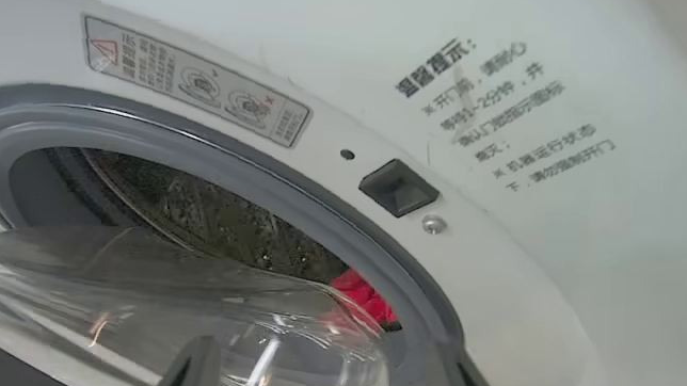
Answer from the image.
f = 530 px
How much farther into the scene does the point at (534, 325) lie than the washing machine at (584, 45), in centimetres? About 12 cm.
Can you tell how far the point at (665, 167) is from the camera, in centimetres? About 13 cm.
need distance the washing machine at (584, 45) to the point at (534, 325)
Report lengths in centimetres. About 15 cm.
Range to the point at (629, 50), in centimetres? About 11 cm.
